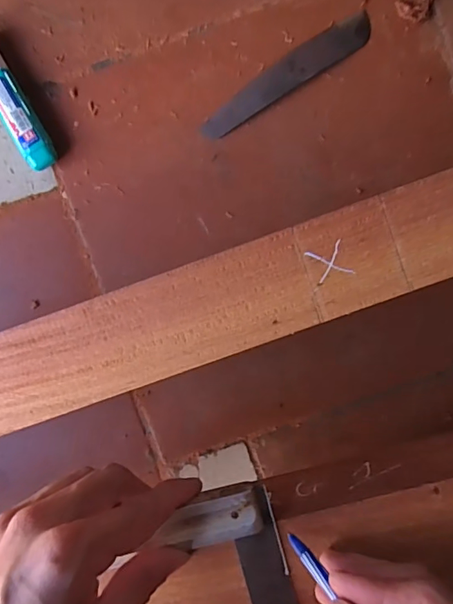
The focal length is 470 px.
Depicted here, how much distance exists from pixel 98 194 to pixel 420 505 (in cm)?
29.9

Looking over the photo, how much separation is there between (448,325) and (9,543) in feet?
1.03

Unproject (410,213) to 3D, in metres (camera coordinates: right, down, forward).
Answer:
(0.097, -0.047, 0.244)

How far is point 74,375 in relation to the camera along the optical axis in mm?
258

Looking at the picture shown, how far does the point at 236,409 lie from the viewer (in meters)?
0.37

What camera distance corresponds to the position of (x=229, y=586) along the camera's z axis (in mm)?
265

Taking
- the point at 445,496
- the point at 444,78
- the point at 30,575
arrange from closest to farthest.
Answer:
1. the point at 30,575
2. the point at 445,496
3. the point at 444,78

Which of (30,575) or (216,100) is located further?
(216,100)

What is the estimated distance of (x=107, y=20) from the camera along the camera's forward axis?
1.127ft

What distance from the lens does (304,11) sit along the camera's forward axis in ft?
1.10

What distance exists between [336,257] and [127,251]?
0.18 metres

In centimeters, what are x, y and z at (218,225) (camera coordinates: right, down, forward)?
(-0.6, -5.8, 35.4)

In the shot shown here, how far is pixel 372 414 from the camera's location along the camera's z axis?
1.175 feet

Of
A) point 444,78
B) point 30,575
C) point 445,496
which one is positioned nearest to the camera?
point 30,575

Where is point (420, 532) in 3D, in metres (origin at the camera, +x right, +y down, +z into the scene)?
(0.108, 0.128, 0.259)

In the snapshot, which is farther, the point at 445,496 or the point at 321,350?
the point at 321,350

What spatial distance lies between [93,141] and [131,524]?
10.48 inches

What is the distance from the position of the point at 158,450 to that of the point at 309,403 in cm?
12.5

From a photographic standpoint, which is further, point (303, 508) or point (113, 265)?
point (113, 265)

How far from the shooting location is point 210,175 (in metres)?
0.35

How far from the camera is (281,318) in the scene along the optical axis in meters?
0.25

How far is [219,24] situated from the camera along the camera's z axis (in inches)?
13.44

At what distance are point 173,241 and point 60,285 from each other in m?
0.09
